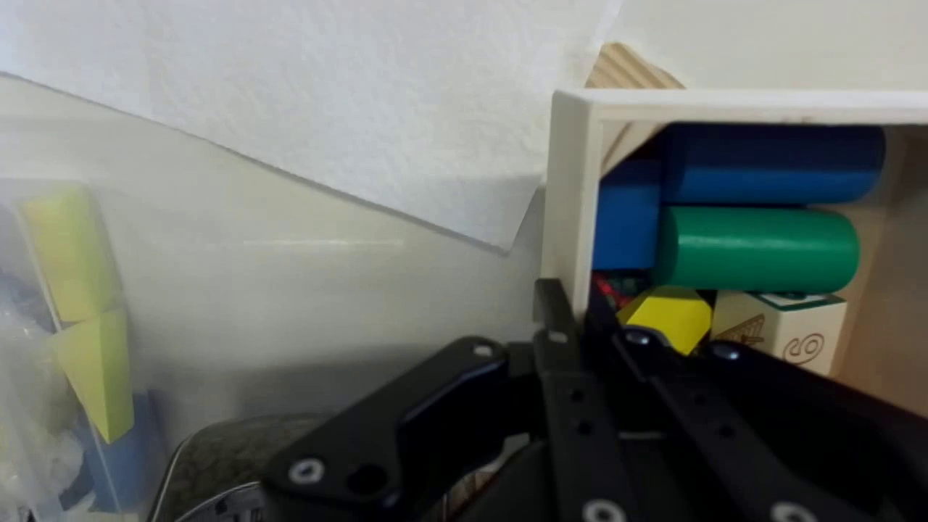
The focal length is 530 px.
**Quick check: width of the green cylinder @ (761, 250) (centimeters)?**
About 2.7 cm

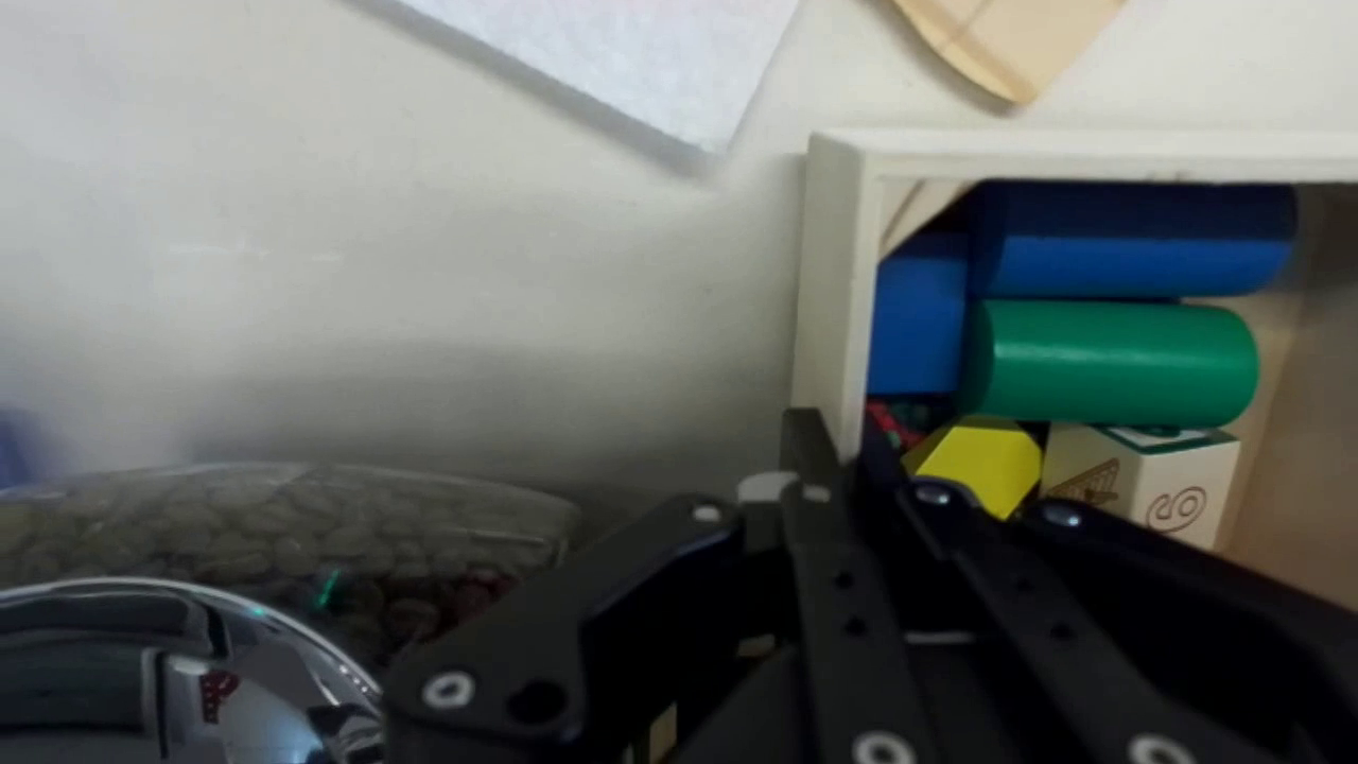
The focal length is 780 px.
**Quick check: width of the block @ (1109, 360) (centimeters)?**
About 2.7 cm

